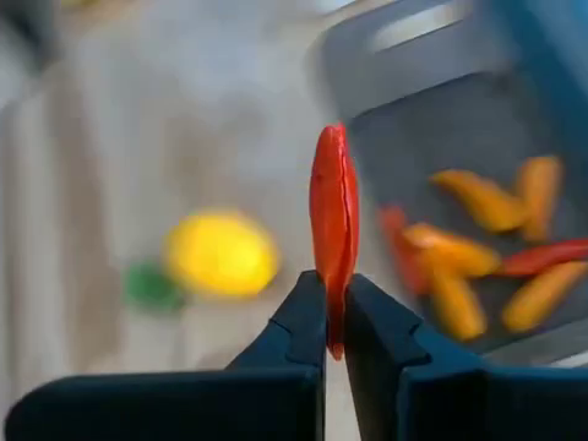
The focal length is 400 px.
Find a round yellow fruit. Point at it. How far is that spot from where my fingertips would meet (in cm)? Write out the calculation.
Where the fingertips would meet: pixel (342, 288), depth ≈ 10.9 cm
Round yellow fruit: pixel (218, 246), depth ≈ 22.1 cm
Forward = object depth - fingertip depth = 22.1 - 10.9 = 11.2 cm
Right of the fingertips ≈ -5.8 cm
Down from the fingertips ≈ -0.4 cm
Straight-line distance = sqrt(forward^2 + right^2 + down^2) = sqrt(11.2^2 + (-5.8)^2 + (-0.4)^2) = 12.6 cm
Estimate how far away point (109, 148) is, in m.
0.30
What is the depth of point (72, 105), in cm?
32.3
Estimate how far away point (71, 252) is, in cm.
28.4
